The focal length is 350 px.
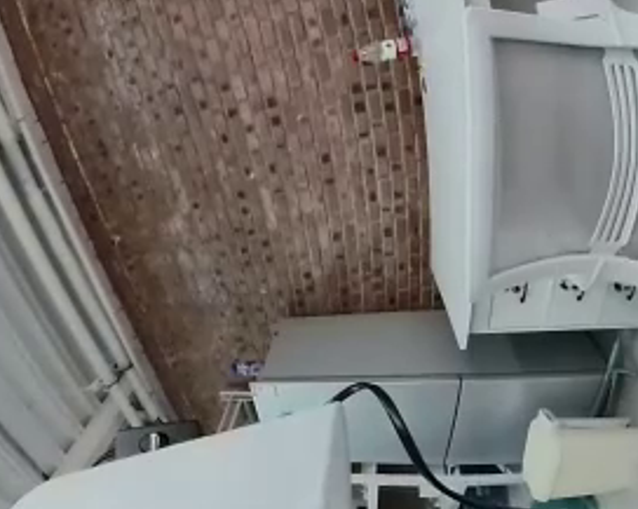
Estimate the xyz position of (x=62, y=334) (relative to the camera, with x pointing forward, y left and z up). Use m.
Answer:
(1.784, 1.579, -0.429)

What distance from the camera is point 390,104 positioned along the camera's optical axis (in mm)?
1485

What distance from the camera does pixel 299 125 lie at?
5.055 ft

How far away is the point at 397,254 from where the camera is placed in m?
1.73

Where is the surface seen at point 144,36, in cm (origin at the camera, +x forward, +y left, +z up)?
(139.1, 69.5, 100.0)

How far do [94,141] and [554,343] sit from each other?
2274 millimetres

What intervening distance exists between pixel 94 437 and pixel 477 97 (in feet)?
8.12

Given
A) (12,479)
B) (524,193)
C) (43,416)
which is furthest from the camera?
(43,416)

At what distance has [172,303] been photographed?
194.4 cm

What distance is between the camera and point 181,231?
1760mm

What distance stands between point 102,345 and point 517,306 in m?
2.02

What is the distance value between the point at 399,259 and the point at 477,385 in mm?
694

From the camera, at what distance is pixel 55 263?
1540 mm

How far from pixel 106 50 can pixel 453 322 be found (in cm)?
182.2

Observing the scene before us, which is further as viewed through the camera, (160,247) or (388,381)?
(160,247)

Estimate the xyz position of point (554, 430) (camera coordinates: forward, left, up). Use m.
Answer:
(1.013, -0.804, -0.515)

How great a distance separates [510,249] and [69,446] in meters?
2.42

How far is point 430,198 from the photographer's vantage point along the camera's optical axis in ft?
4.86

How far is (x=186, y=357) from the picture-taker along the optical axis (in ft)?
6.93

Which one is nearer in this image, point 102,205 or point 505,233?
point 505,233

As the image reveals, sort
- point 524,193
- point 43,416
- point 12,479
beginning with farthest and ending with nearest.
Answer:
point 43,416 > point 12,479 > point 524,193

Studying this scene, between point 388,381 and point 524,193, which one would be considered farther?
point 388,381

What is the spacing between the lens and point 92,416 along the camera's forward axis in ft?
6.18
